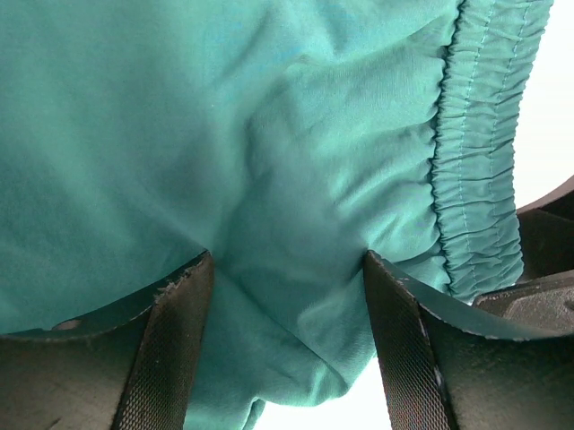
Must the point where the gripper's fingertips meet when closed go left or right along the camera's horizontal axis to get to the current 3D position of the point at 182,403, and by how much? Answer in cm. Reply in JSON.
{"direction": "left", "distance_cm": 3.0}

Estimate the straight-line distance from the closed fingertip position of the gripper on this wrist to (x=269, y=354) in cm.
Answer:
4.0

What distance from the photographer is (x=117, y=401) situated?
2.78 inches

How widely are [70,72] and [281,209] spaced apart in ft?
0.267

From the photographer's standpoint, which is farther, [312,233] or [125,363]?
[312,233]

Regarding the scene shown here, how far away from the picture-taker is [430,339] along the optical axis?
78 millimetres

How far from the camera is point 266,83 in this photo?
0.403 ft

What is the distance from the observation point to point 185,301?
0.369 ft

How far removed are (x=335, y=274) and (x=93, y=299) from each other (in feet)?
0.310

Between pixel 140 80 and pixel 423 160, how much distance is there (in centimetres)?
11.9

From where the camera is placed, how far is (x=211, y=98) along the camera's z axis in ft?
0.386

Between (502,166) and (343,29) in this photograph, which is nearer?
(343,29)

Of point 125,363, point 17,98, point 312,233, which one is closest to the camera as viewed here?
point 125,363

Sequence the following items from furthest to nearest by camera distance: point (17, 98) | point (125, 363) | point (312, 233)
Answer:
point (312, 233)
point (17, 98)
point (125, 363)

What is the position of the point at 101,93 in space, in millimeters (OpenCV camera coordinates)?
(-57, -41, 108)

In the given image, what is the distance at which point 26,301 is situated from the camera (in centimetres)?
11.6

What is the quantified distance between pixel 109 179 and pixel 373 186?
0.101m

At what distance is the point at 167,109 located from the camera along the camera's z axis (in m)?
0.115

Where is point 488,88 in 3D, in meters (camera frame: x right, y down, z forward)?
(0.090, -0.060, 0.150)

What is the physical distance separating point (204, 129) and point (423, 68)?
0.304 feet

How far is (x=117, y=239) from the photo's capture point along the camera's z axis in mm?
122

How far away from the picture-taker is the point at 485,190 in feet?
0.529

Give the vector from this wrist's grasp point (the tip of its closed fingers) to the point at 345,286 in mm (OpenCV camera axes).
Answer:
(29, 10, 6)

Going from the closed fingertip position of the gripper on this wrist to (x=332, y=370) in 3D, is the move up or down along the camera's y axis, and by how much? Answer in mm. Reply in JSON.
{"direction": "down", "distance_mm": 51}

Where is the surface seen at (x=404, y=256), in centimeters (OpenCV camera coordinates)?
(5.6, 1.5, 15.9)

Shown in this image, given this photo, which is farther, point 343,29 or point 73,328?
point 343,29

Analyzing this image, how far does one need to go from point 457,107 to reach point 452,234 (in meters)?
0.057
